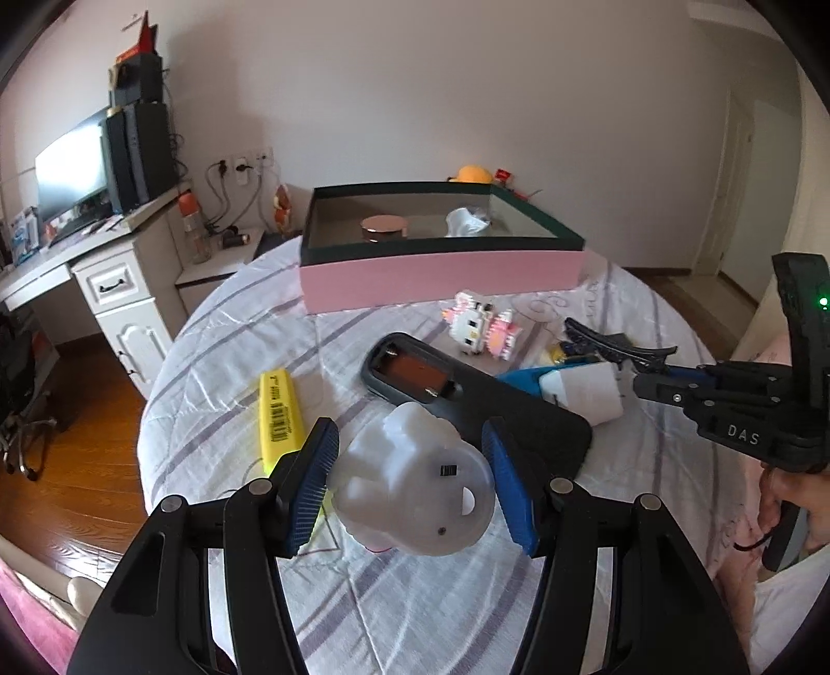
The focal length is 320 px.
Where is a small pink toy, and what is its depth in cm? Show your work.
Location: (476, 326)
Opposite edges: (468, 353), (490, 304)
Apparent span = √((490 - 468)² + (353 - 304)²) = 54 px
True span ≈ 3.9 cm
Depth = focal length · true span / apparent span = 320 · 3.9 / 54 = 23.1 cm
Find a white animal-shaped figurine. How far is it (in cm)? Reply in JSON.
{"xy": [407, 486], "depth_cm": 8.8}
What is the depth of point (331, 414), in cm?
18.6
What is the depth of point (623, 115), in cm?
117.2
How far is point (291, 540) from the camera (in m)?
0.063
